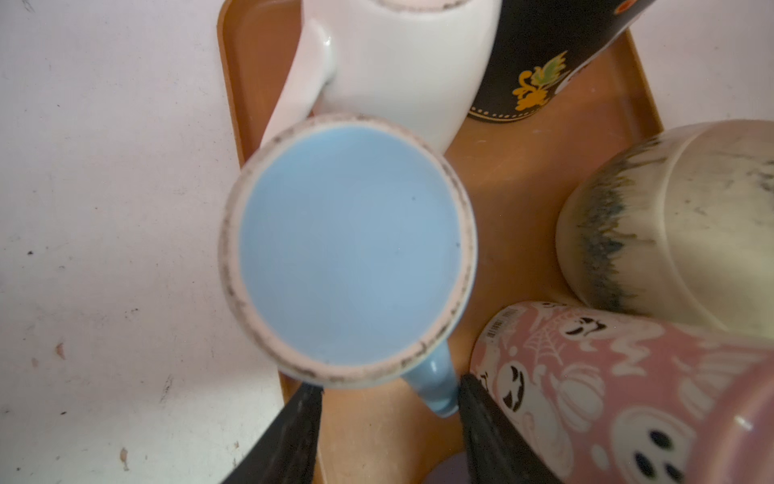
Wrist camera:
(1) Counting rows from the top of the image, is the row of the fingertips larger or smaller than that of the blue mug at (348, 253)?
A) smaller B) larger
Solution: B)
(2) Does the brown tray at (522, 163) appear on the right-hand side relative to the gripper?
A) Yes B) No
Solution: A)
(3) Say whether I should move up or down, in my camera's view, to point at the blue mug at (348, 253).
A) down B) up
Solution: B)
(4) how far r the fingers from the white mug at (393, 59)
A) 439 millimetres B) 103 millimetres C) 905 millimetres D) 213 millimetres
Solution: B)
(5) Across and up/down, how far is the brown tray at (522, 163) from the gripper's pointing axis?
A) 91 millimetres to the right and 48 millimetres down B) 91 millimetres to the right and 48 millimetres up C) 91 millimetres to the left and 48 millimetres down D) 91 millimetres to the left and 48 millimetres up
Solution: B)
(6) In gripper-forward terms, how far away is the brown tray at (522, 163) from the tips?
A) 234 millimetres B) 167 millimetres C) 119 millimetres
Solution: C)
